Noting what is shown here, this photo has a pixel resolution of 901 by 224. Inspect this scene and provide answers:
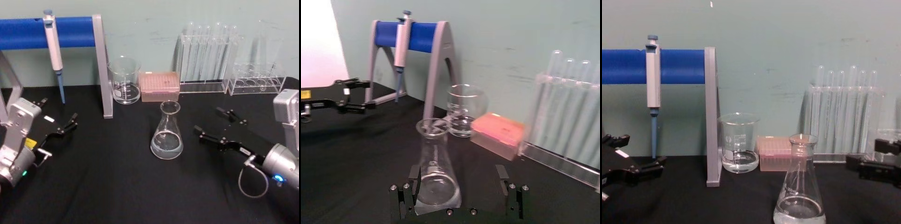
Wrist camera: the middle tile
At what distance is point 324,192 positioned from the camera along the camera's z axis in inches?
12.62

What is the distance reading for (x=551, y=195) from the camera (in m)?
0.325

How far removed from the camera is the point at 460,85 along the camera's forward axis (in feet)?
1.655

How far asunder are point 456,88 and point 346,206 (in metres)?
0.354

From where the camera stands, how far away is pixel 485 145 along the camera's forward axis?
44.0 cm

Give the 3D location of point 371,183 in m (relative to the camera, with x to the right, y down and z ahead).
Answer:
(-0.145, 0.133, 0.340)

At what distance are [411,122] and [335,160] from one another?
0.697 feet

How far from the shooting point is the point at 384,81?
83.8cm

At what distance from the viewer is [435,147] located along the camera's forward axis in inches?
9.67

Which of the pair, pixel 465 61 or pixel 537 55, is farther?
pixel 465 61

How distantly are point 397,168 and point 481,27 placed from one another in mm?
380

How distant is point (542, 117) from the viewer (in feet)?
1.384

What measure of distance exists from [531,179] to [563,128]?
0.139m

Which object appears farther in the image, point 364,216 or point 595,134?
point 595,134

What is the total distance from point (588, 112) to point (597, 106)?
1.8 centimetres

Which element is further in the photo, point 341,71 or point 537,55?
point 341,71

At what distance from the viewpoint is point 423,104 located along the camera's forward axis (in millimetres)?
662

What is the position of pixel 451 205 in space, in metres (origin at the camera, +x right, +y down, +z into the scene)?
(0.003, 0.144, 0.281)

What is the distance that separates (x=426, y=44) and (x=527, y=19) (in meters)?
0.229

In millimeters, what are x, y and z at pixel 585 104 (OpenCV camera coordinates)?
(268, -14, 358)

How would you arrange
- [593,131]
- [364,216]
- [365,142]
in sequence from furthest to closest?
[365,142]
[593,131]
[364,216]

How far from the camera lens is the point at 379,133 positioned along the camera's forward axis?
48.9 cm

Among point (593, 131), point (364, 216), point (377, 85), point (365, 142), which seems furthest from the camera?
point (377, 85)
